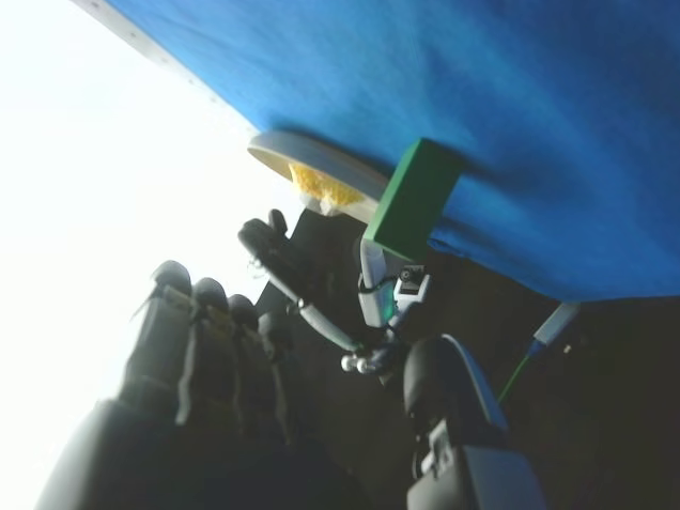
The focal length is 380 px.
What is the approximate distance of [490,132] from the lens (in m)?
0.137

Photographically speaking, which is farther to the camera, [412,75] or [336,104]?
[336,104]

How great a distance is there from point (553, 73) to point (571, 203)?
0.087 m

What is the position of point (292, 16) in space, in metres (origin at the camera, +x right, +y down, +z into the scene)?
(-0.016, -0.080, 0.129)

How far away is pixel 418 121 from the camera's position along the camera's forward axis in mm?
160

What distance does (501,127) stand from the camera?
5.07 inches

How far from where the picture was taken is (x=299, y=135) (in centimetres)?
27.1

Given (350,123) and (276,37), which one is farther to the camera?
(350,123)

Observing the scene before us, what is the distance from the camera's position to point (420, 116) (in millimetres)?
153

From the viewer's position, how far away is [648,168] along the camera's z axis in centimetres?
10.6

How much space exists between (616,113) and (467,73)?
1.60 inches

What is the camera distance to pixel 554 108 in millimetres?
103

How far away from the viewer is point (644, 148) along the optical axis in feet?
0.324

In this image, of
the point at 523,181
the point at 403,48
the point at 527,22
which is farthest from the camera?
the point at 523,181

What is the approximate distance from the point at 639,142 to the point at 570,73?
0.031 m

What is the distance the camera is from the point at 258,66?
0.196 metres

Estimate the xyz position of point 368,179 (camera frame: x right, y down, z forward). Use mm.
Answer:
(20, -52, 265)

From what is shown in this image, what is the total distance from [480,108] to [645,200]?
6.7cm

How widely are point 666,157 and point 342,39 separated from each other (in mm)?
103

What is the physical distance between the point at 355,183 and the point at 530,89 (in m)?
0.166

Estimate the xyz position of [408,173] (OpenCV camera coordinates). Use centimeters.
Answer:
(3.3, -3.8, 18.1)

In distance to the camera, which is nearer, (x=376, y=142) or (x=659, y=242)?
(x=659, y=242)

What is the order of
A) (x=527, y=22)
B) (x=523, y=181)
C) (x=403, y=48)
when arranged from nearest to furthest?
(x=527, y=22) < (x=403, y=48) < (x=523, y=181)
